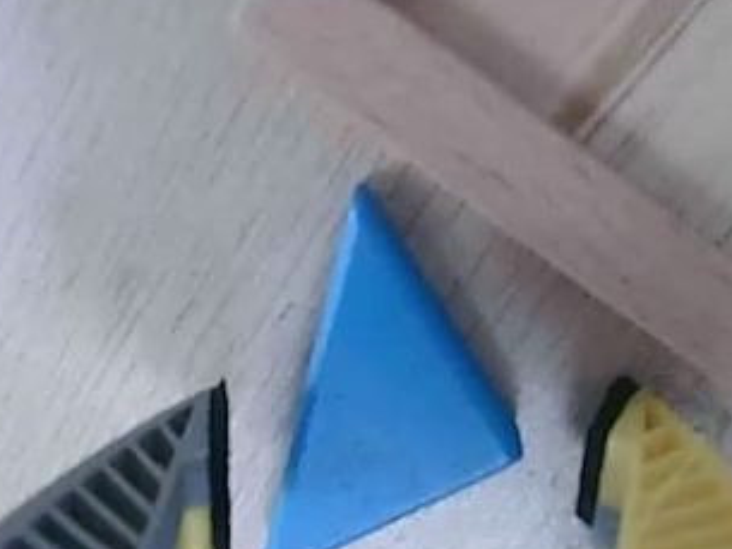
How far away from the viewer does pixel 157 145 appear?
4.48 inches

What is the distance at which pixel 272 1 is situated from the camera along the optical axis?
0.103 meters

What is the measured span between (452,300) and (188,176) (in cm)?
3.1

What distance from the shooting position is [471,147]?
108mm

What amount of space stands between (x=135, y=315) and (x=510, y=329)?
0.135ft

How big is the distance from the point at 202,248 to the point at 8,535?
37 millimetres

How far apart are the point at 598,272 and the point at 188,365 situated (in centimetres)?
4.6

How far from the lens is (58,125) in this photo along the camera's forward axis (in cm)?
11.3

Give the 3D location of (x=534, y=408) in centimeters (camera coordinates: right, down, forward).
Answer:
(1.8, 1.5, 12.3)

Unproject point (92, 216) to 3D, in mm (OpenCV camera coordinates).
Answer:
(-30, -6, 117)

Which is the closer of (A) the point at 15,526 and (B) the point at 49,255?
(A) the point at 15,526

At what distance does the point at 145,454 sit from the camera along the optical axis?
108 mm

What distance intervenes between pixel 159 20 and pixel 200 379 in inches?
1.59

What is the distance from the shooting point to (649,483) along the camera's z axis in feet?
0.354

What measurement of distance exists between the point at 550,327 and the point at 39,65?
0.199 feet

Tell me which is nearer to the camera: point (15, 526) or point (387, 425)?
point (15, 526)

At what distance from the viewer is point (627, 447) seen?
0.366 feet

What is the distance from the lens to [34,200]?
11.6 centimetres

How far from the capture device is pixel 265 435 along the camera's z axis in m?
0.125

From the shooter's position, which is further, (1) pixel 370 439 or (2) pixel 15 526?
(1) pixel 370 439

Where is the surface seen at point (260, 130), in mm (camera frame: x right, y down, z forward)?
(-11, -15, 113)
